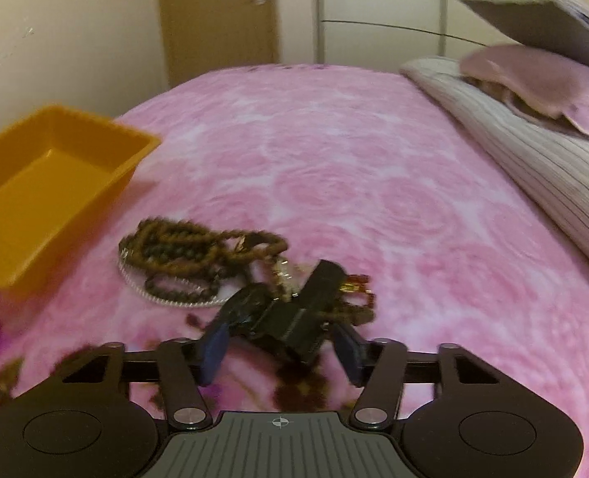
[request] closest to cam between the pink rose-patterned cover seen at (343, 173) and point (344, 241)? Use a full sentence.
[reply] Of the pink rose-patterned cover seen at (343, 173) and point (344, 241), the one in front from the camera's view is point (344, 241).
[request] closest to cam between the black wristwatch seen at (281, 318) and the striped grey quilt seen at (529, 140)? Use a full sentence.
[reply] Of the black wristwatch seen at (281, 318) and the striped grey quilt seen at (529, 140), the one in front from the camera's view is the black wristwatch.
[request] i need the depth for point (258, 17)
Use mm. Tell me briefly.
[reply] The distance between the lens and point (258, 17) is 1709 millimetres.
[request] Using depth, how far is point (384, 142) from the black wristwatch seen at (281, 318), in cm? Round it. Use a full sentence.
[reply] The vector from point (384, 142) to the black wristwatch seen at (281, 318) has a length of 41 centimetres.
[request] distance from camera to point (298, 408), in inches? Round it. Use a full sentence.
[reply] From the viewpoint of this photo, point (298, 408) is 6 inches away.
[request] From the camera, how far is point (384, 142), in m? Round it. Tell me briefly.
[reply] Point (384, 142) lies at roughly 0.48 metres from the camera.
